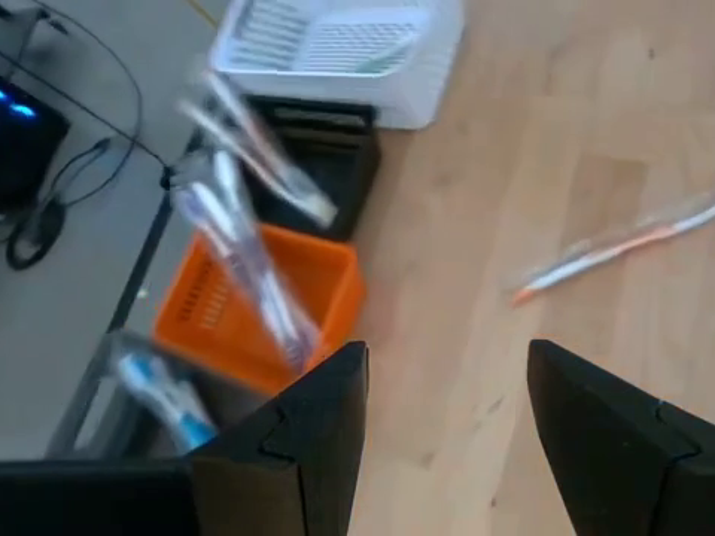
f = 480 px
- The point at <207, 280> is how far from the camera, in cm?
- 42.4 cm, roughly.
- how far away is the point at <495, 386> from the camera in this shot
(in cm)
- 32.1 cm.
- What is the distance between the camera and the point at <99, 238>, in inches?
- That's 75.6 in.
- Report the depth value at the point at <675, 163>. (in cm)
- 31.6 cm from the camera.
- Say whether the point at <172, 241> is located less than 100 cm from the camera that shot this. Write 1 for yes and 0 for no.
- 0
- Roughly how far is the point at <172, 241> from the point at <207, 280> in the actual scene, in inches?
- Just about 55.8 in.
